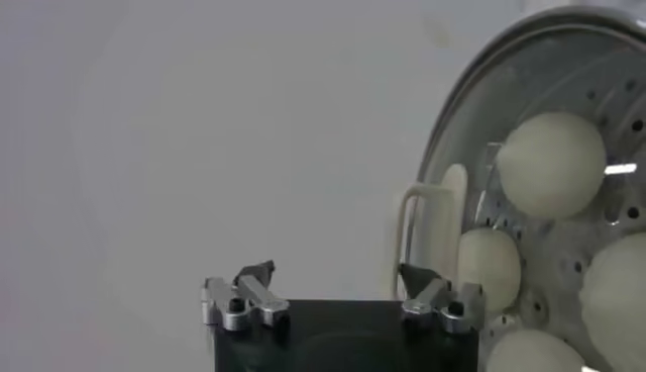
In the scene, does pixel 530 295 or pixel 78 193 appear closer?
pixel 530 295

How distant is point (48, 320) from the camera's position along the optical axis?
19.33 inches

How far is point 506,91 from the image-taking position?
26.6 centimetres

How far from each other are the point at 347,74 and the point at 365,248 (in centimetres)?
27.9

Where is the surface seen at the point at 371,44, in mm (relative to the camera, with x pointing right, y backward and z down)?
(77, -538, -230)

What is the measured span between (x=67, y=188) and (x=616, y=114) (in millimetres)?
648

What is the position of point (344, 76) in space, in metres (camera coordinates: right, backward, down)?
(0.032, -0.533, -0.178)

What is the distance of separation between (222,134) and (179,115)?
73 millimetres

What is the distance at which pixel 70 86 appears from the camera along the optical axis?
19.75 inches

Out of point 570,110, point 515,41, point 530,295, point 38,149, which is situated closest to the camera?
point 515,41

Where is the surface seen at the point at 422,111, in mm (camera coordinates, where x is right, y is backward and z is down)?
(158, -535, -122)

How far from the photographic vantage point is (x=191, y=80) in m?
0.517

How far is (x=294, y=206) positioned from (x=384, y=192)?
0.144 metres

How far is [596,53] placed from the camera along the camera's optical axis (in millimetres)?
213

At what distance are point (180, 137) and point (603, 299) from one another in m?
0.520

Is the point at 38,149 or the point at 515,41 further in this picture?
the point at 38,149

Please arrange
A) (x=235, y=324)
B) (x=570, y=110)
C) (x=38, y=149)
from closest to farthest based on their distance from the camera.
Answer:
(x=235, y=324)
(x=570, y=110)
(x=38, y=149)

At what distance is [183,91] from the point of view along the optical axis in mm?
516

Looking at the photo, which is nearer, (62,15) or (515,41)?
(515,41)

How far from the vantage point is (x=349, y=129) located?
530mm

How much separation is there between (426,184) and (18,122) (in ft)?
1.943

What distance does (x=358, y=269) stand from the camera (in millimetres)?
525

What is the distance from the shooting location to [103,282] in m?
0.498
